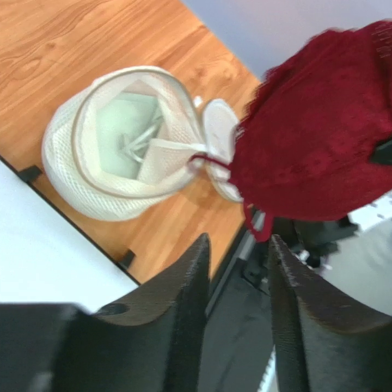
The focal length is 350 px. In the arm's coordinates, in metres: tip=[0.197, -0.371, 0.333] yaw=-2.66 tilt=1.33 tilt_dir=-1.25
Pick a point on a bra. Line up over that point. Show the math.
Bra: pixel (330, 139)
Where the gripper would land: (87, 309)
Error right in the picture ~ 0.066 m
Error up in the picture ~ 0.076 m
Picture right, in the arm's axes = (cos(yaw), sin(yaw)) = (cos(-2.66), sin(-2.66)) = (-0.886, -0.463)
Picture up, in the arm's axes = (-sin(yaw), cos(yaw)) = (0.463, -0.886)
Move = error right * picture right + error up * picture up = 0.066 * (-0.886, -0.463) + 0.076 * (0.463, -0.886) = (-0.023, -0.098) m
New position = tip + move = (0.197, -0.371) + (-0.023, -0.098) = (0.174, -0.469) m
Length of the move = sqrt((-0.023)**2 + (-0.098)**2) = 0.101 m
Lined up already (within 0.02 m)? 0.101 >= 0.02, so no
